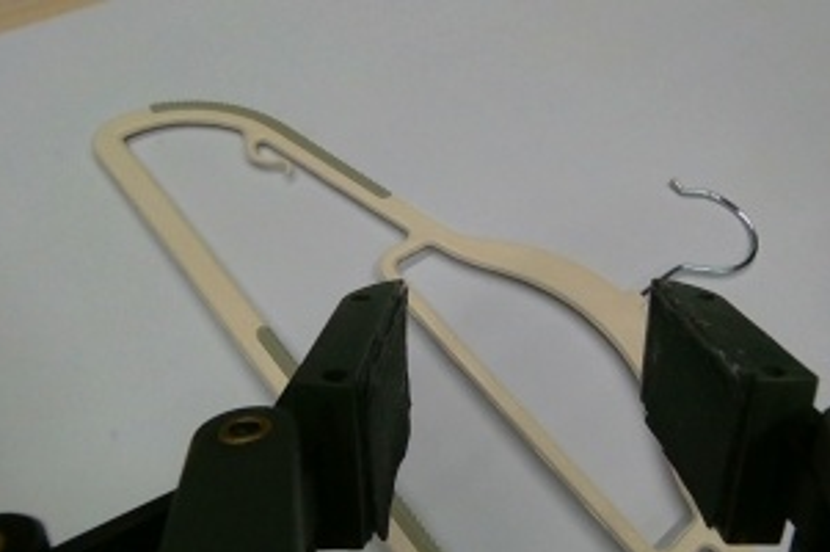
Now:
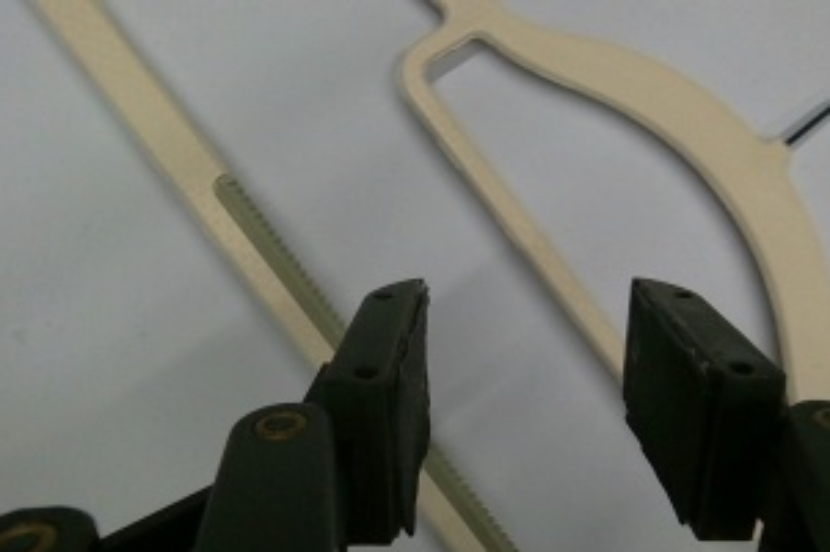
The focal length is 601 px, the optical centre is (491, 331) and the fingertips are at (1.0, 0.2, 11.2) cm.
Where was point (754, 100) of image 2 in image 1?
[616, 271]
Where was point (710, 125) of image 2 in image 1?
[587, 287]
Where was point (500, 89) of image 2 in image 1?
[449, 277]
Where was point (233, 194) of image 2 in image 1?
[268, 336]
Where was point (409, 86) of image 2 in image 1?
[386, 274]
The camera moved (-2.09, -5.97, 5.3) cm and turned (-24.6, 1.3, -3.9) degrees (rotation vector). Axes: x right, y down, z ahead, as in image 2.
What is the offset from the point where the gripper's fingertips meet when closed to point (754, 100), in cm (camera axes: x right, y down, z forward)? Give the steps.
Same point in image 1: (616, 271)
Lens distortion: small
Without the rotation = (616, 271) rotated by (24.6, -1.3, 3.9) degrees = (633, -9)
Disparity in x = 633 - 754 = -121 px
Pixels from centre = 633 - 491 = 142 px
Depth = (focal length * move right - pixels from centre * move ahead) / disparity = (601 * (-2.09) - 142 * 5.3) / (-121) = (-1256.09 - 752.6) / (-121) = -2008.69 / (-121) = 16.6 cm
Right of the camera = (x - centre x) * depth / focal length = (754 - 491) * 16.6 / 601 = 7.3 cm
Down from the camera = (y - centre y) * depth / focal length = (100 - 331) * 16.6 / 601 = -6.4 cm
Offset = (right, down, depth) - fingertips = (7.3, -6.4, 16.6) - (1.0, 0.2, 11.2) = (6.3, -6.6, 5.4) cm
Would closing now pinch that exact spot? no
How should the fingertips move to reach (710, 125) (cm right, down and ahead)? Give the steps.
Same point in image 1: (587, 287)
Lens distortion: small
Without the rotation = (587, 287) rotated by (24.6, -1.3, 3.9) degrees = (598, 9)
Disparity in y = 9 - 125 = -116 px
Pixels from centre = 9 - 331 = -322 px
Depth = (focal length * move down - pixels from centre * move ahead) / disparity = (601 * (-5.97) - (-322) * 5.3) / (-116) = (-3587.97 - (-1706.6)) / (-116) = -1881.37 / (-116) = 16.2 cm
Right of the camera = (x - centre x) * depth / focal length = (710 - 491) * 16.2 / 601 = 5.9 cm
Down from the camera = (y - centre y) * depth / focal length = (125 - 331) * 16.2 / 601 = -5.6 cm
Offset = (right, down, depth) - fingertips = (5.9, -5.6, 16.2) - (1.0, 0.2, 11.2) = (4.9, -5.8, 5.0) cm
Would closing now pinch that exact spot? no
